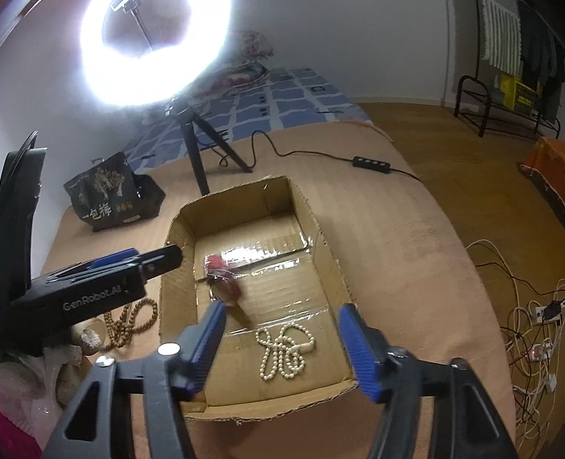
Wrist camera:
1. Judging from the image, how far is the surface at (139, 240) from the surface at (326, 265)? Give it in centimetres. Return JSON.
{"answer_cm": 34}
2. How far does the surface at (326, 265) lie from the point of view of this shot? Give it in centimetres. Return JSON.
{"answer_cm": 23}
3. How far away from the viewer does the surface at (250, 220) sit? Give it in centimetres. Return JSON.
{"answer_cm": 34}
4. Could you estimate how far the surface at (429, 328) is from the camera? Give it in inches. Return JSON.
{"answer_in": 8}
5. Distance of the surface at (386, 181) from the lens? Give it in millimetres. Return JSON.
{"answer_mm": 361}
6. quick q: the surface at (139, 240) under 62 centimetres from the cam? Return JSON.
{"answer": true}
